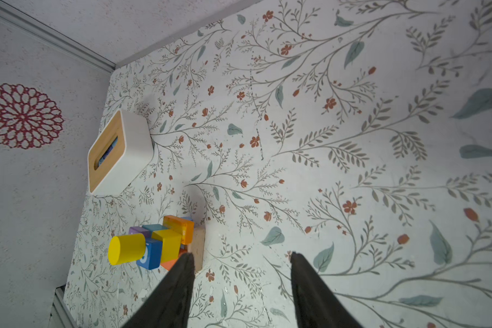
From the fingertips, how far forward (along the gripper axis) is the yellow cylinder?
8.8 centimeters
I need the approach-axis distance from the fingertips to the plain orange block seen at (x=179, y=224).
14.0 centimeters
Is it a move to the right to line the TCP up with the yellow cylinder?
no
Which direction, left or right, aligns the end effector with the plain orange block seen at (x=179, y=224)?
left
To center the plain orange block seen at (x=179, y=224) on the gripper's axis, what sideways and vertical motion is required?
left 9.1 centimeters, down 11.5 centimeters
